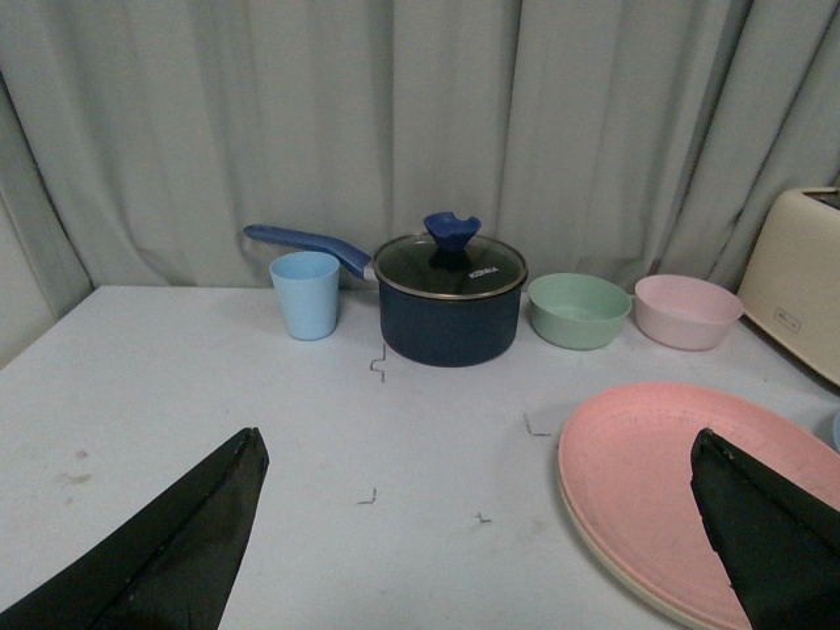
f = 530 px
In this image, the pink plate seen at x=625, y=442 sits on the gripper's right.
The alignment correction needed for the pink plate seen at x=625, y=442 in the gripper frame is 16.8 cm right and 24.4 cm down.
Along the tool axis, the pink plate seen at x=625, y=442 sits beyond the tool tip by 25.9 cm.
